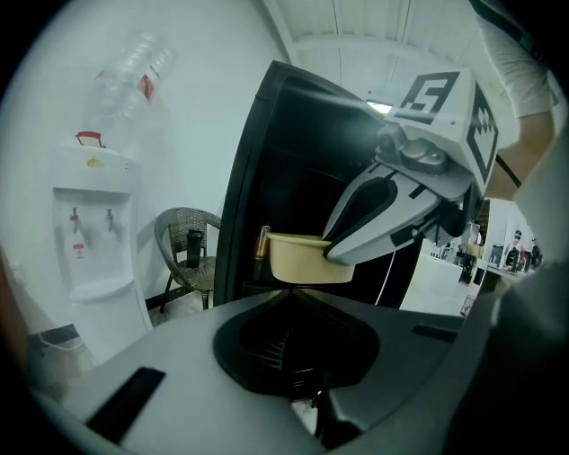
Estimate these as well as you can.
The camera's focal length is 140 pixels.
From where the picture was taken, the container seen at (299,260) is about 5.0 inches away.
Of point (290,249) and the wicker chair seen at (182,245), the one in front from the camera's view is point (290,249).
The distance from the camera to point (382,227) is 3.5 inches.
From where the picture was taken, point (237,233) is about 7.6 inches away.
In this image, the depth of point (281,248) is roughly 5.2 inches.
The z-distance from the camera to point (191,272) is 25.0 inches.
